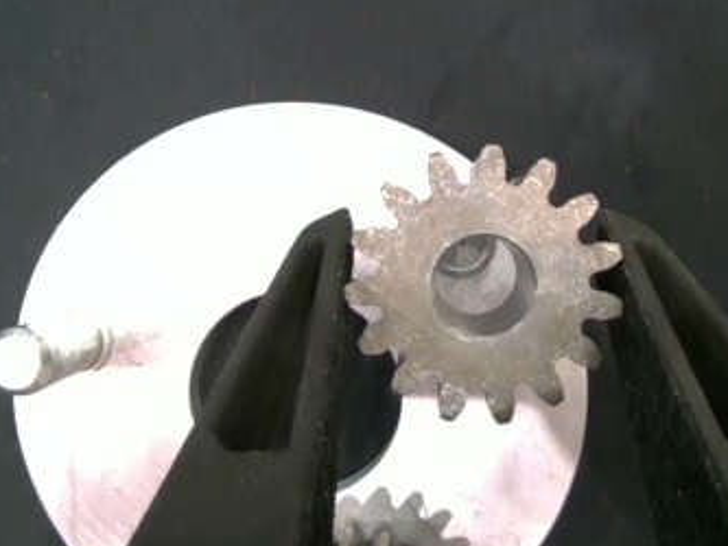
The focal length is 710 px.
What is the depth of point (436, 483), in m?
0.170
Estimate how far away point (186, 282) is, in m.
0.170
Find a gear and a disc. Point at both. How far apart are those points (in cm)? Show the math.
Gear: pixel (453, 306), depth ≈ 10.8 cm
Disc: pixel (171, 241), depth ≈ 16.8 cm
Difference in the image plane ≈ 6.4 cm
Depth difference = 16.8 - 10.8 = 6.0 cm
Straight-line distance = sqrt(difference in the image plane^2 + depth difference^2) = sqrt(6.4^2 + 6.0^2) = 8.8 cm
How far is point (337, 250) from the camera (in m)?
0.104
